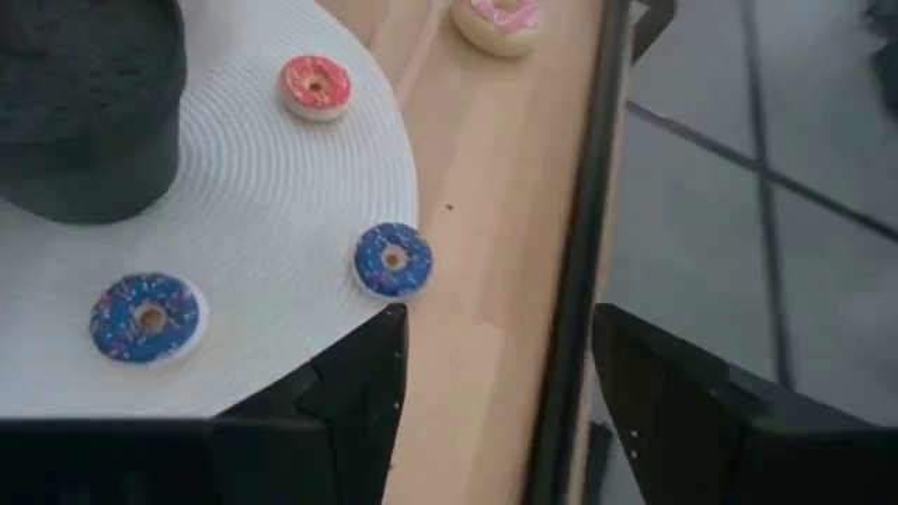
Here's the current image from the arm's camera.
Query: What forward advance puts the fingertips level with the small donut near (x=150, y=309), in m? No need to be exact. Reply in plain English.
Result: Looking down the gripper's axis, the fingertips are behind the small donut near (x=150, y=309) by 0.10 meters.
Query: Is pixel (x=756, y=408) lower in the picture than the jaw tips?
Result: Yes.
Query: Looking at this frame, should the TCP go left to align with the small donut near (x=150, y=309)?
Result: Yes
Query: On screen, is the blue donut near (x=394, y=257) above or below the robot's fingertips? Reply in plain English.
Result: In the 2D image, the blue donut near (x=394, y=257) is above the robot's fingertips.
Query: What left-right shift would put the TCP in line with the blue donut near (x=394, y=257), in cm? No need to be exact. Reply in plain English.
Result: The side-to-side move that centers the gripper on the blue donut near (x=394, y=257) is 4 centimeters left.
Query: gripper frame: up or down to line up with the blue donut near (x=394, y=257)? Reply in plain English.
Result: For pointing at the blue donut near (x=394, y=257), the required vertical shift in the gripper's frame is down.
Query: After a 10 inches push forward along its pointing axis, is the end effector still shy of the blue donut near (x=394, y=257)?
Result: No
